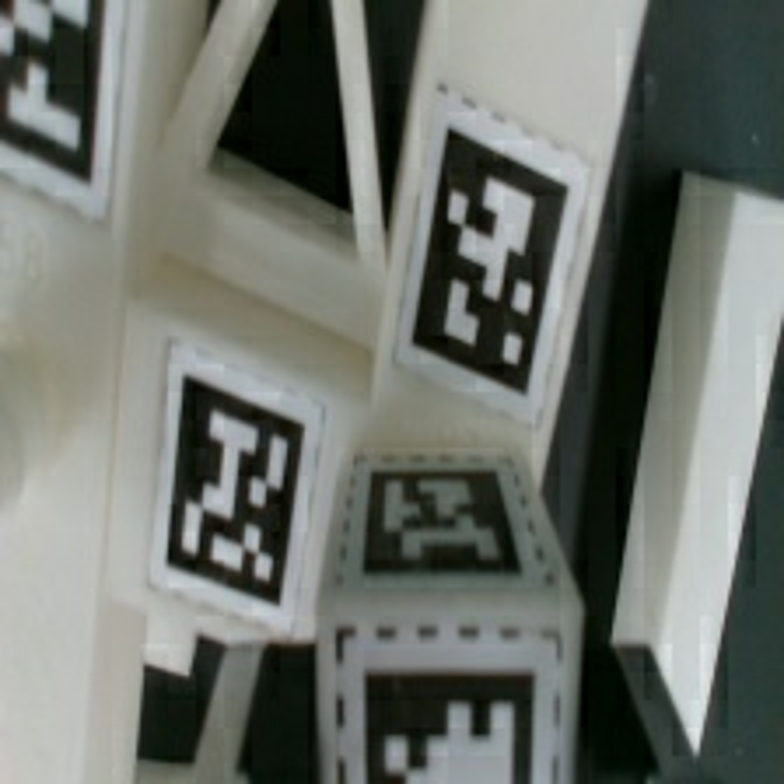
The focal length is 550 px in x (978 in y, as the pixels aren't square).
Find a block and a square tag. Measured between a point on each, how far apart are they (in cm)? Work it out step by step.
Block: at (449, 631), depth ≈ 6.2 cm
Square tag: at (498, 204), depth ≈ 8.6 cm
Gap across the image ≈ 3.3 cm
Depth gap = 8.6 - 6.2 = 2.4 cm
Total distance = √(gap across the image² + depth gap²) = √(3.3² + 2.4²) = 4.1 cm
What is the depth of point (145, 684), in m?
0.21
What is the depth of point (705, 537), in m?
0.17
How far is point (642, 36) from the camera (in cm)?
17.7
